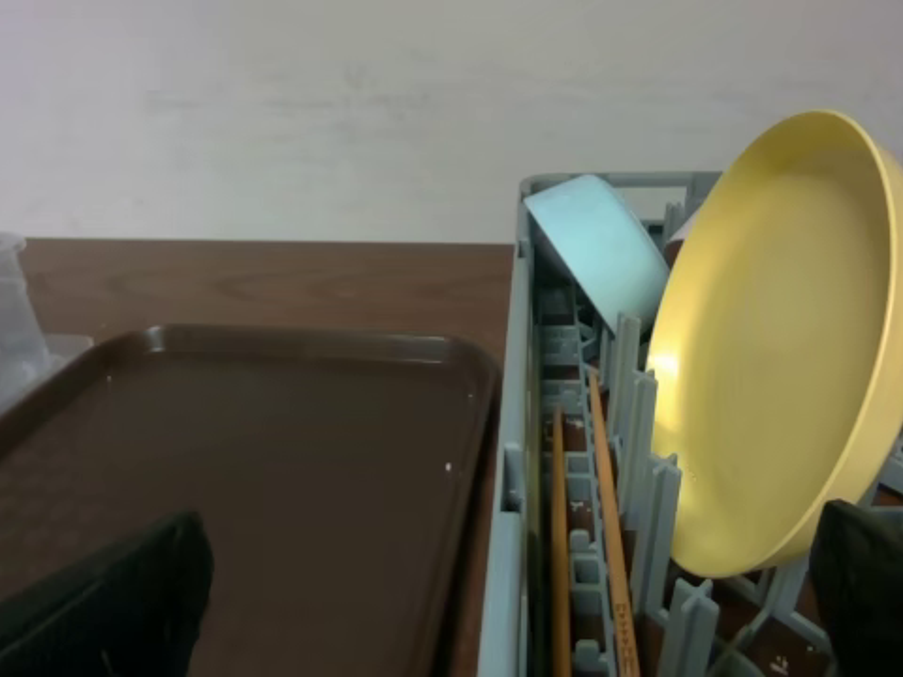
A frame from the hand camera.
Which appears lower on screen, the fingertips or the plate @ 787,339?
The fingertips
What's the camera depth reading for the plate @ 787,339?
257 millimetres
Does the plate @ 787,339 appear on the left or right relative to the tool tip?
Right
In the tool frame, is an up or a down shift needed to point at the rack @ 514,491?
Down
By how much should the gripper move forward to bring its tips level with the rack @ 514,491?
97 millimetres
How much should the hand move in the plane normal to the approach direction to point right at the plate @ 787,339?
Right: 121 millimetres; down: 37 millimetres
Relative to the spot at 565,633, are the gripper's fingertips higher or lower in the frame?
Higher
